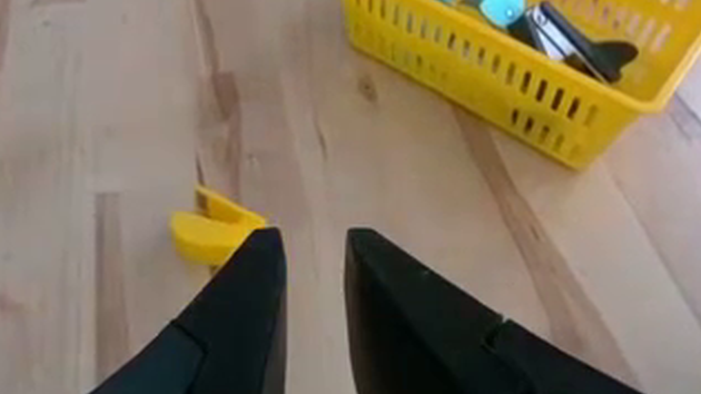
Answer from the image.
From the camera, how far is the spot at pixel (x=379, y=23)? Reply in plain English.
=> The spot at pixel (x=379, y=23) sits about 0.332 m away.
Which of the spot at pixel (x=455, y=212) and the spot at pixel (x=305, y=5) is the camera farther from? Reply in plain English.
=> The spot at pixel (x=305, y=5) lies farther out.
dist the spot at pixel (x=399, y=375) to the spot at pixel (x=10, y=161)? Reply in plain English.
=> Roughly 0.264 m.
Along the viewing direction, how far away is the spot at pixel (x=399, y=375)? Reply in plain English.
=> It's 0.083 m away.
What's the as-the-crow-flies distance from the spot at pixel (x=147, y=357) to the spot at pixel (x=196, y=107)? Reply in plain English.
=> Best guess: 0.269 m.
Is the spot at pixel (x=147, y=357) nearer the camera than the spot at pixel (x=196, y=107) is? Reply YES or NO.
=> YES
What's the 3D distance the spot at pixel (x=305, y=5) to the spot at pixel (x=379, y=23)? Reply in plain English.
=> 0.061 m
